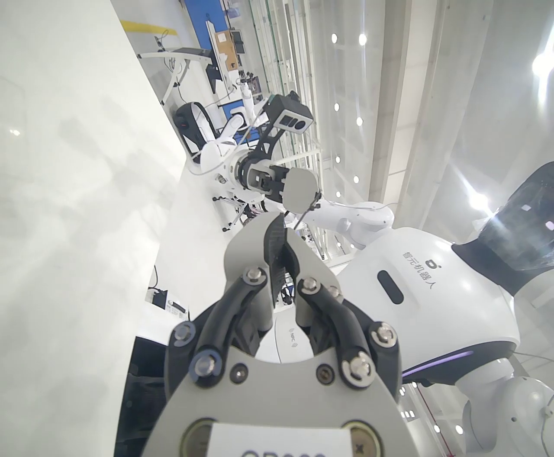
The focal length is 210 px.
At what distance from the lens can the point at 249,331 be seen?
87 mm

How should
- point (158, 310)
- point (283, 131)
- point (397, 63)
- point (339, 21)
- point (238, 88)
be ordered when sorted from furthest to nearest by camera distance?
point (339, 21) > point (397, 63) > point (238, 88) > point (158, 310) > point (283, 131)

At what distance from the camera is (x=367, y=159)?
4.55 meters

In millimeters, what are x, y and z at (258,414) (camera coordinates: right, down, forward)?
(-6, 47, 50)

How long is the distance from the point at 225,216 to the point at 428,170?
3500 mm

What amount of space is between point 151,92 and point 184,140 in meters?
2.22

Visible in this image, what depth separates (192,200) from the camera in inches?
91.65

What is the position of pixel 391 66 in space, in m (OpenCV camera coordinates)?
(1.848, -2.749, 3.351)

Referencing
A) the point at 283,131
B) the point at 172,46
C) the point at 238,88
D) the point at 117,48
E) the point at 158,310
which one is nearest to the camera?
the point at 283,131

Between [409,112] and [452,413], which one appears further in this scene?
[452,413]

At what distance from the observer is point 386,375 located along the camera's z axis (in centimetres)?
6.0

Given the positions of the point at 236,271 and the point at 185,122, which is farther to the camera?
the point at 185,122

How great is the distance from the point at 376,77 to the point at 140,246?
15.597 ft

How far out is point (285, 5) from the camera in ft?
12.88

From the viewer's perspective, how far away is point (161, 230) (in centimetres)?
41.3

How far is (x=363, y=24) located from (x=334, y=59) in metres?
1.15

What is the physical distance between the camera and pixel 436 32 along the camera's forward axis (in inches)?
97.97

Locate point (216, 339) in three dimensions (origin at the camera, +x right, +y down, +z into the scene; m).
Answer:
(-0.021, 0.036, 0.066)

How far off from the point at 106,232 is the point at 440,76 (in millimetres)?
4051

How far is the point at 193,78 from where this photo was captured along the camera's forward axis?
327.9 cm

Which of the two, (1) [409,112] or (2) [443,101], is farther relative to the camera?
(1) [409,112]

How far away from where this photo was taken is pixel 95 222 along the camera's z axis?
261mm

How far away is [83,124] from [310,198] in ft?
1.13
